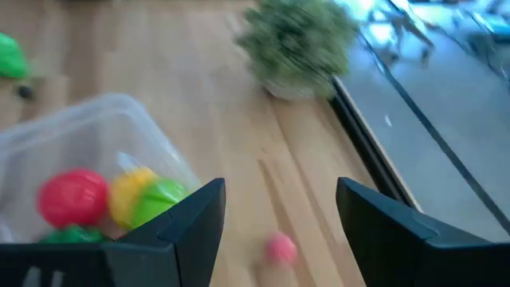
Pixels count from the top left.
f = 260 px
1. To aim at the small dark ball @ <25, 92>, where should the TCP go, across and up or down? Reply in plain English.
11.8 inches to the left and 0.2 inches up, then it's aligned.
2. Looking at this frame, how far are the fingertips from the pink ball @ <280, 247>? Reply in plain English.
roughly 6.2 inches
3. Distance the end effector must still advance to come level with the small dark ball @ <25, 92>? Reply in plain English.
Looks like 8.8 inches.
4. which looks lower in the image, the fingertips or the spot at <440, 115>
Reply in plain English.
The fingertips are lower in the image.
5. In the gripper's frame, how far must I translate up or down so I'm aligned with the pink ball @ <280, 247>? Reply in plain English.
The gripper's vertical error to the pink ball @ <280, 247>, expressed in its own frame, is 4.8 inches down.
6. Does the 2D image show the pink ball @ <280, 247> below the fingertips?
Yes.
